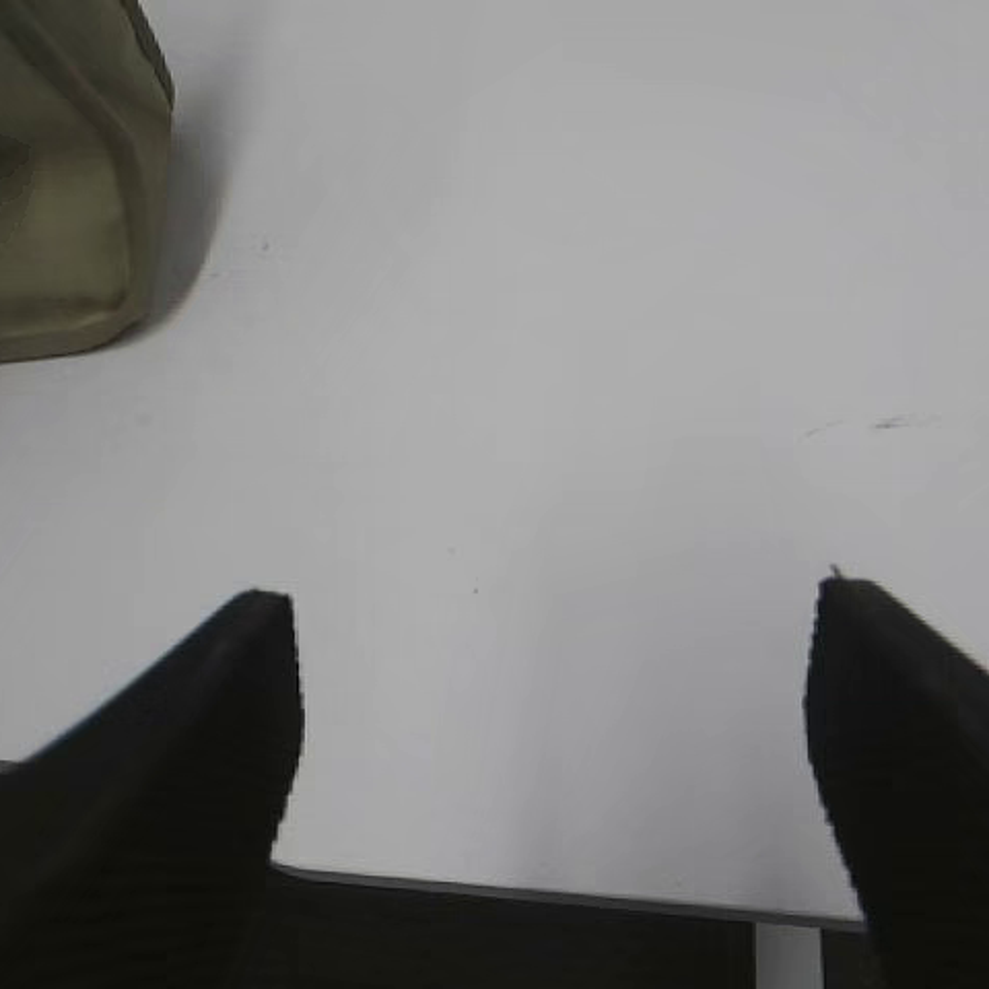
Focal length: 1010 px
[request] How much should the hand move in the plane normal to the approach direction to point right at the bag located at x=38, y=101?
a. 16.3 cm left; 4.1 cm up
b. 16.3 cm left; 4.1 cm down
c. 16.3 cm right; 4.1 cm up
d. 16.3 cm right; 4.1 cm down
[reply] a.
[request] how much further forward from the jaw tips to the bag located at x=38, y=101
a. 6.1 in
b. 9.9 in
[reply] b.
